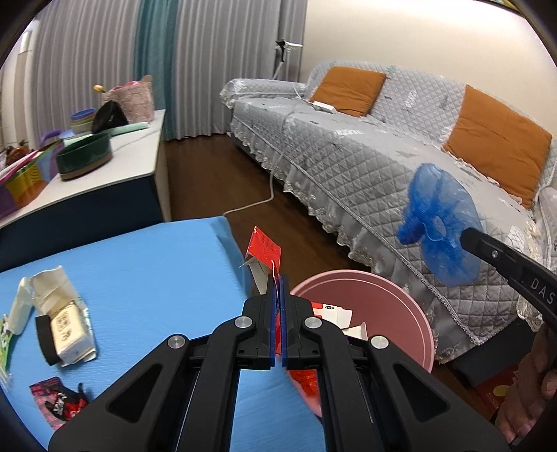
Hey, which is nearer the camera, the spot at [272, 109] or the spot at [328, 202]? spot at [328, 202]
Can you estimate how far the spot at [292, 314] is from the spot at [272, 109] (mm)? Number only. 1100
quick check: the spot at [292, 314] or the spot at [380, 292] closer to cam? spot at [292, 314]
